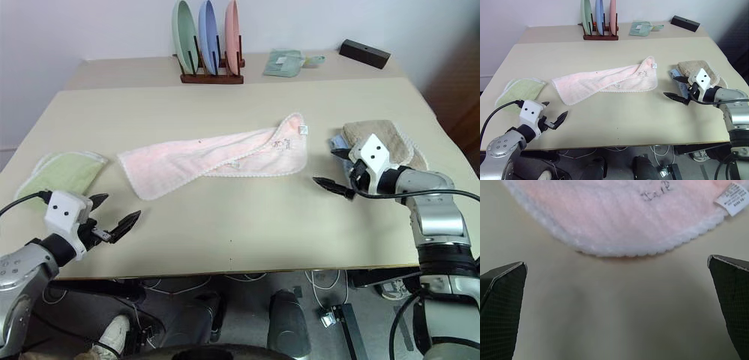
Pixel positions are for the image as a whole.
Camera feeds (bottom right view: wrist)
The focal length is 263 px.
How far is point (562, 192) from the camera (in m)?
0.19
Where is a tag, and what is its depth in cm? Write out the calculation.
Location: (733, 198)
Endpoints: (725, 210), (744, 188)
Span in pixels = √((744 − 725)² + (210 − 188)²) = 29 px
True span ≈ 2.3 cm
Depth = focal length × true span ÷ span in pixels = 263 × 2.3 ÷ 29 = 20.9 cm
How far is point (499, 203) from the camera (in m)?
0.18
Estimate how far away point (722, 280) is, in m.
0.09
